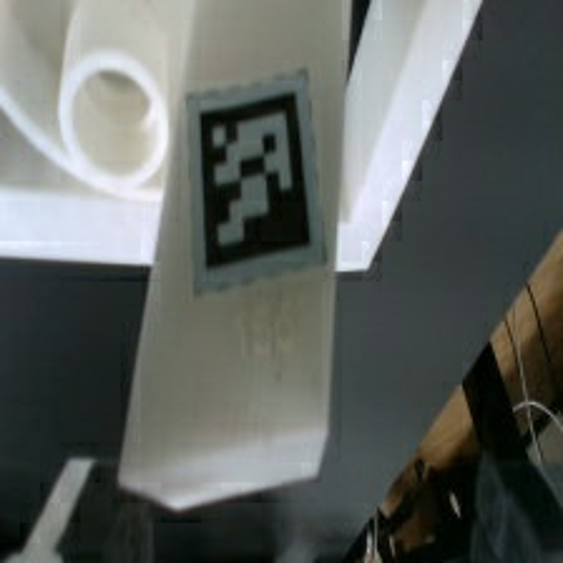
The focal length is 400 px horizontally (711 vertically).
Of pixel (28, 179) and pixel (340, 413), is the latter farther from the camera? Yes
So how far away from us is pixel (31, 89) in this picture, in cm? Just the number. 12.9
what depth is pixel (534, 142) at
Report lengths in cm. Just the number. 22.1
